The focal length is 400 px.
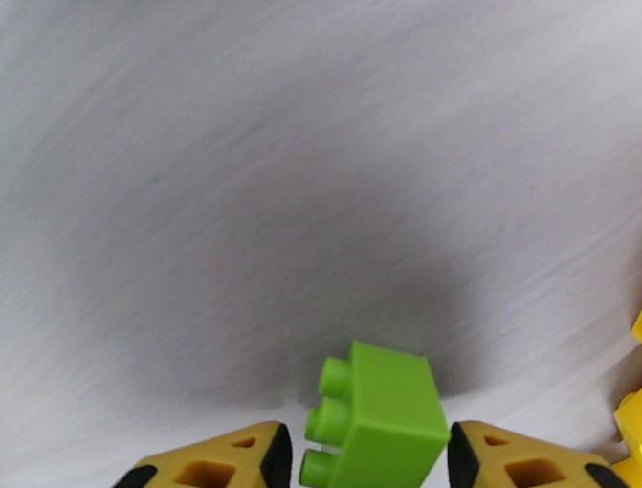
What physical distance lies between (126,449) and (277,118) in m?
0.113

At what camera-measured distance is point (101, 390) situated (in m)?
0.102

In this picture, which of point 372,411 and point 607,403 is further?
point 607,403

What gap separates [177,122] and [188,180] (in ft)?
0.045

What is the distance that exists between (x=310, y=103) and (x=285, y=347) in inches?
2.22

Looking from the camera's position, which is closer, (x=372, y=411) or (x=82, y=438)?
(x=372, y=411)

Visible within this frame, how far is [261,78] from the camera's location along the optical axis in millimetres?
81

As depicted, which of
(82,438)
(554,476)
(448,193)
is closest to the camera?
(554,476)

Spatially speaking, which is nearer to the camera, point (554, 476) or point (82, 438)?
point (554, 476)

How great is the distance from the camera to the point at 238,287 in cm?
9.2

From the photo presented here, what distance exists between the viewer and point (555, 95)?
0.078 m

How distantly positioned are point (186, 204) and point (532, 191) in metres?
0.080

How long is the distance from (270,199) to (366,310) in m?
0.033

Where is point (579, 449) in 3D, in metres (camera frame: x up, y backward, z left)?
(-0.070, -0.101, -0.087)

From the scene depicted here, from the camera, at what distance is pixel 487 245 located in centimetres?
8.7

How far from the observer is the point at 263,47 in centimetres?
7.9

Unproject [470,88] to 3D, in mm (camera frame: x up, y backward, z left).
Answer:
(34, -79, -32)

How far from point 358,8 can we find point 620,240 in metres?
0.088

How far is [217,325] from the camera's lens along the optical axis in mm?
95

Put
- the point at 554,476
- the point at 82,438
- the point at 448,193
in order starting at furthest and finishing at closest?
the point at 82,438, the point at 448,193, the point at 554,476

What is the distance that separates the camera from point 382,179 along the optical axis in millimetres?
85

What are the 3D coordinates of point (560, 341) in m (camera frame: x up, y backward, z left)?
(-0.026, -0.092, -0.064)

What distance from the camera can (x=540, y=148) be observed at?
8.1 cm
